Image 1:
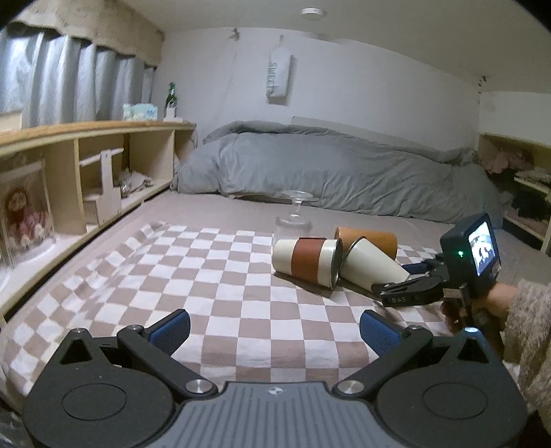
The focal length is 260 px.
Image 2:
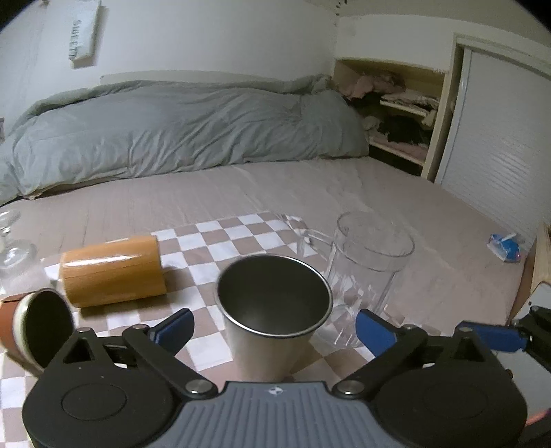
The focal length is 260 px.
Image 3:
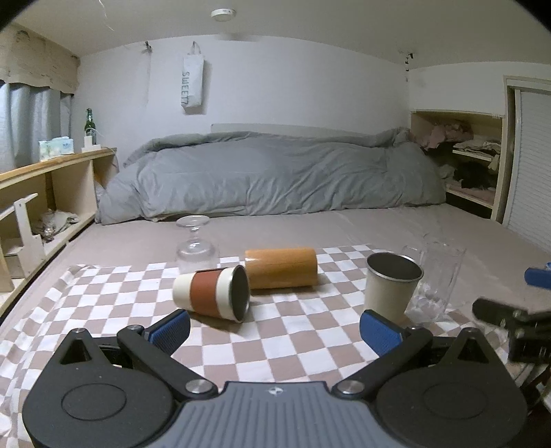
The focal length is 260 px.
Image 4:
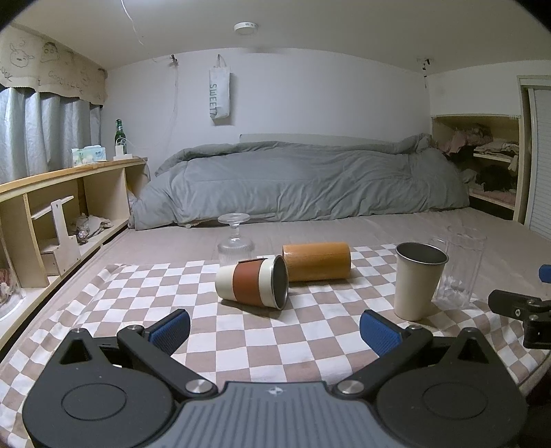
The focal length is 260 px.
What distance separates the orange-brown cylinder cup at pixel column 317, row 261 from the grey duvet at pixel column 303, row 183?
79.4 centimeters.

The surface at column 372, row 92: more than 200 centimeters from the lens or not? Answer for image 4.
No.

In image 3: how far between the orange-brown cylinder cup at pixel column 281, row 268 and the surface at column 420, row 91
179.3 centimeters.

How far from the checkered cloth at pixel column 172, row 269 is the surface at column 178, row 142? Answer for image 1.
122.3 centimeters.

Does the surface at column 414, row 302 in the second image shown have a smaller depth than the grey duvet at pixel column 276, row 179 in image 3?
Yes.

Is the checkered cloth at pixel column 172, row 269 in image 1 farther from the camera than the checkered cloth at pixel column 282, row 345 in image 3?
Yes.

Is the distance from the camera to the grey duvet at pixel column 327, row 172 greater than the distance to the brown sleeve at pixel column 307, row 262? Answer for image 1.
Yes.

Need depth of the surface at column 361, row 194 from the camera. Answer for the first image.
113.0 centimeters.

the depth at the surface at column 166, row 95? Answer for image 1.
124.7 centimeters.

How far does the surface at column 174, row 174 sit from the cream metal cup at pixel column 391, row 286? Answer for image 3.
98.6 centimeters.

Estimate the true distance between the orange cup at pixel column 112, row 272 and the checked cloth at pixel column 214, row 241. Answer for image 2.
17.9 centimeters.

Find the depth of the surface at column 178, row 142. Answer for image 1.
134.9 centimeters.

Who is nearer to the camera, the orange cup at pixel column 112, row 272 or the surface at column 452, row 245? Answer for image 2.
The orange cup at pixel column 112, row 272.

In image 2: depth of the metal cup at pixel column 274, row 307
21.5 centimeters.

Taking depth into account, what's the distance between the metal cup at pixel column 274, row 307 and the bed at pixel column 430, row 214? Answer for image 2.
83.8 centimeters.

